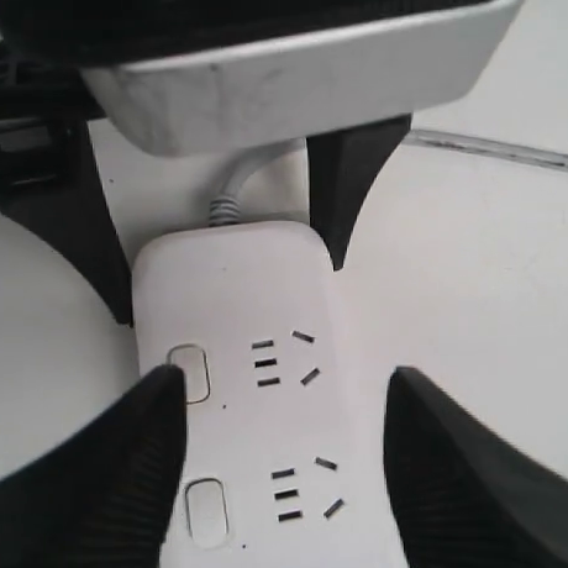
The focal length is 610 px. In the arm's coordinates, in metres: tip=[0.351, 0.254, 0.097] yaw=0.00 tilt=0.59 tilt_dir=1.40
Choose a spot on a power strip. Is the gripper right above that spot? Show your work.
Power strip: pixel (282, 506)
Where the gripper would land: (250, 430)
Gap right in the image ≈ 0.011 m
Gap up in the image ≈ -0.023 m
Image right, in the arm's axes = (cos(yaw), sin(yaw)) = (cos(0.00), sin(0.00)) = (1.000, 0.000)
Image up, in the arm's axes = (-sin(yaw), cos(yaw)) = (0.000, 1.000)
Move = gap right * image right + gap up * image up = 0.011 * (1.000, 0.000) + (-0.023) * (0.000, 1.000) = (0.011, -0.023) m
Goal = tip + move = (0.351, 0.254) + (0.011, -0.023) = (0.362, 0.231) m
Distance to move = sqrt(0.011^2 + (-0.023)^2) = 0.025 m
Lined up (within 0.02 m)? 0.025 >= 0.02, so no
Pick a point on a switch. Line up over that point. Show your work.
Switch: pixel (188, 357)
Where the gripper would land: (250, 430)
Gap right in the image ≈ -0.020 m
Gap up in the image ≈ 0.022 m
Image right, in the arm's axes = (cos(yaw), sin(yaw)) = (cos(0.00), sin(0.00)) = (1.000, 0.000)
Image up, in the arm's axes = (-sin(yaw), cos(yaw)) = (0.000, 1.000)
Move = gap right * image right + gap up * image up = -0.020 * (1.000, 0.000) + 0.022 * (0.000, 1.000) = (-0.020, 0.022) m
Goal = tip + move = (0.351, 0.254) + (-0.020, 0.022) = (0.331, 0.276) m
Distance to move = sqrt((-0.020)^2 + 0.022^2) = 0.030 m
Already lined up (within 0.02 m)? 0.030 >= 0.02, so no
